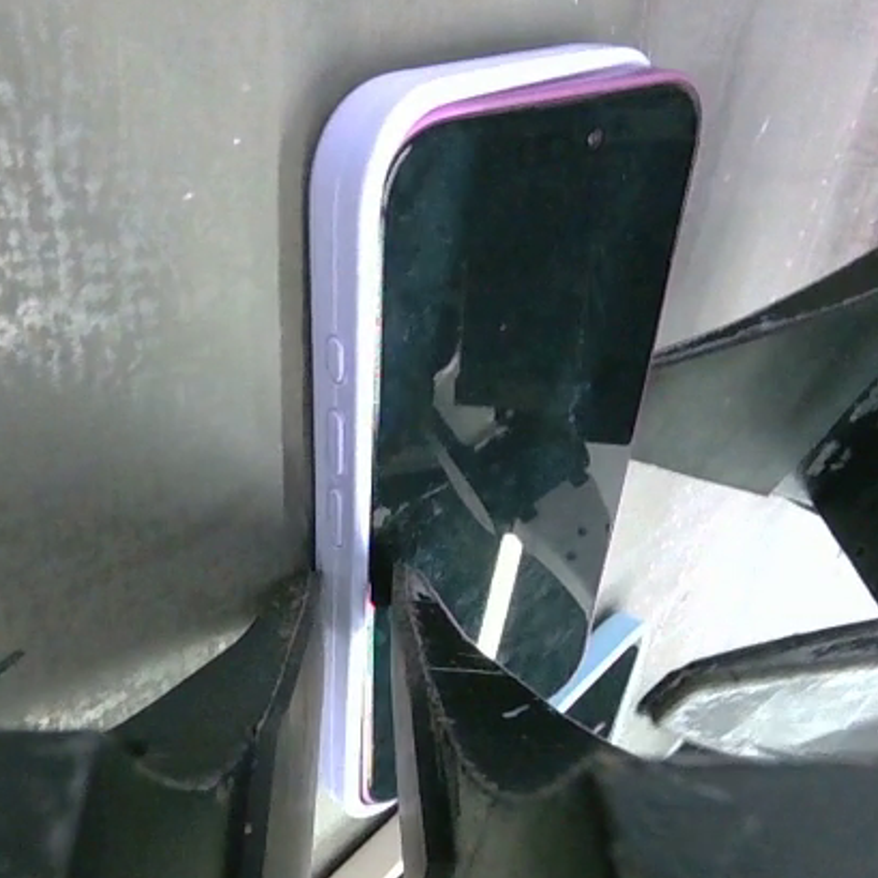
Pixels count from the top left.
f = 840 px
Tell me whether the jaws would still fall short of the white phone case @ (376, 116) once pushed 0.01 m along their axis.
Yep.
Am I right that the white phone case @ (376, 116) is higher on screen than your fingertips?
Yep.
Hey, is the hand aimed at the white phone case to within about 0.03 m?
Nope.
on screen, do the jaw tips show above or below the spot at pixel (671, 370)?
Below.
